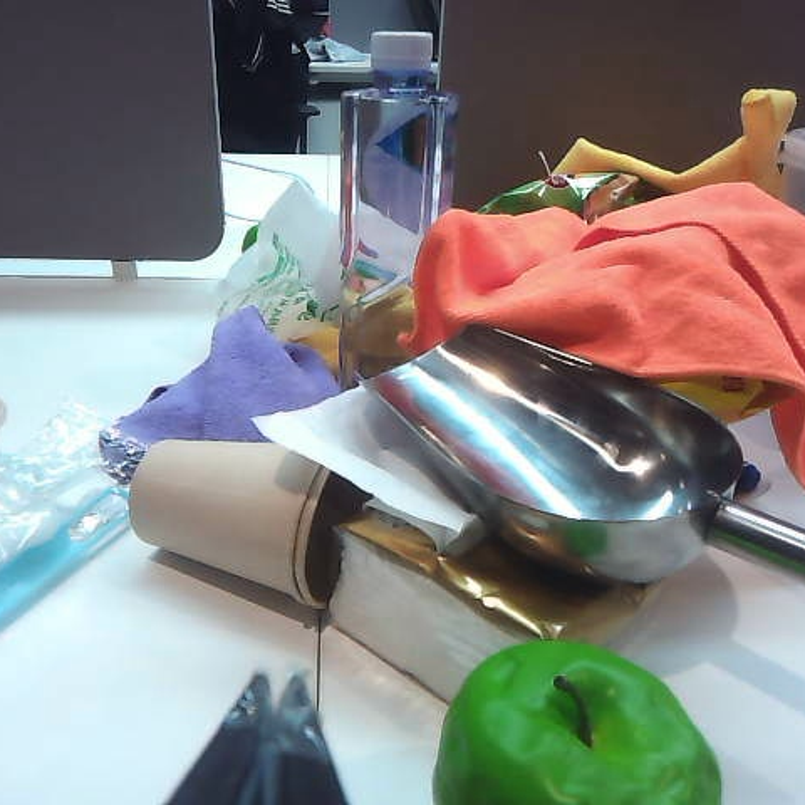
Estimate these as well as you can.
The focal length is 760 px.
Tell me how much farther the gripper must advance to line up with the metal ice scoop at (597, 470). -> ~7.8 in
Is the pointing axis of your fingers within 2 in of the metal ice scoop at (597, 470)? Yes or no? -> no
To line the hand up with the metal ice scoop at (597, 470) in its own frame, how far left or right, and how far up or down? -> right by 4.2 in, down by 3.8 in
